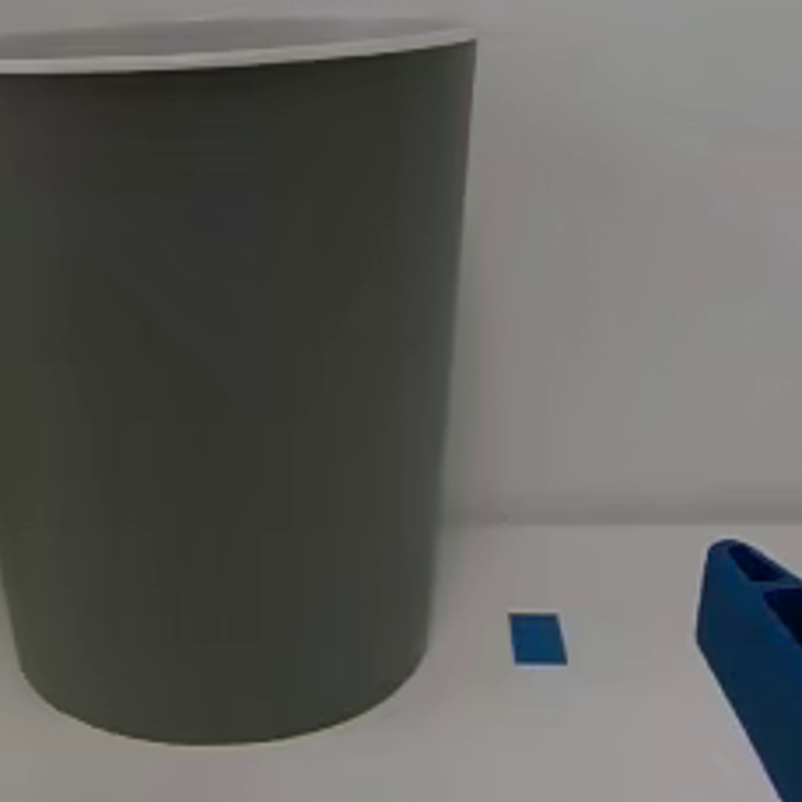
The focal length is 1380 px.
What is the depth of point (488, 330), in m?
0.607
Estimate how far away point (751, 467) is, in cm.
60.7
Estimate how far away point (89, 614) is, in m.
0.455
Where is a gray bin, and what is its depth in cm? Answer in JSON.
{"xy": [204, 348], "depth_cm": 41.7}
